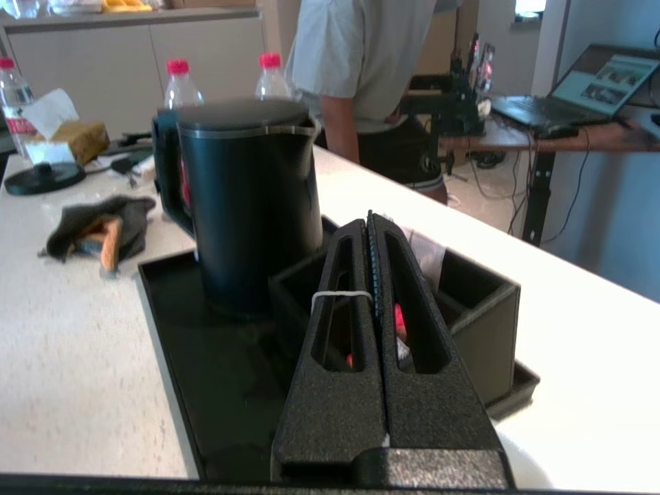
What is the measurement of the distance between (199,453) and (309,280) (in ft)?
0.533

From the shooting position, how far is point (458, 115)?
43.98 inches

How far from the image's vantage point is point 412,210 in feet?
2.073

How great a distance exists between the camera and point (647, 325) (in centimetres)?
38.5

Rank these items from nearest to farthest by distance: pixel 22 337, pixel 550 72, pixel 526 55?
pixel 22 337, pixel 550 72, pixel 526 55

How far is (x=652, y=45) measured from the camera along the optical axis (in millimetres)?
1215

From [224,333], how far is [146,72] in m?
1.834

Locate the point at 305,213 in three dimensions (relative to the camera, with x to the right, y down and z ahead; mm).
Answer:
(-23, -32, 411)

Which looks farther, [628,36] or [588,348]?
[628,36]

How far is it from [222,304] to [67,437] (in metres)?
0.165

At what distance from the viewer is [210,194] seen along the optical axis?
1.254 feet

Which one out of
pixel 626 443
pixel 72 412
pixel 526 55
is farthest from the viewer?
pixel 526 55

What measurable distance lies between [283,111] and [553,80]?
1.483 meters

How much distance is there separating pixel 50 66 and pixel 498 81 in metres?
2.690

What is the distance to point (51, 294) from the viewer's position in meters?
0.504

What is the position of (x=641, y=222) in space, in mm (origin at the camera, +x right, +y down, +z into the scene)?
(938, -76, 1321)

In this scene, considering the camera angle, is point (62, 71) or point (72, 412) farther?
point (62, 71)

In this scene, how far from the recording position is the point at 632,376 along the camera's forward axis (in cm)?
33.5

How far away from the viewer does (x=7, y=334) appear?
441 millimetres

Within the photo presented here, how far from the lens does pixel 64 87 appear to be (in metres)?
1.779

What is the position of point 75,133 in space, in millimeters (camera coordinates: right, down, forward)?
(-525, -234, 906)

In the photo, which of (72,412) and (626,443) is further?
(72,412)

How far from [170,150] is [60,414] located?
26.5cm
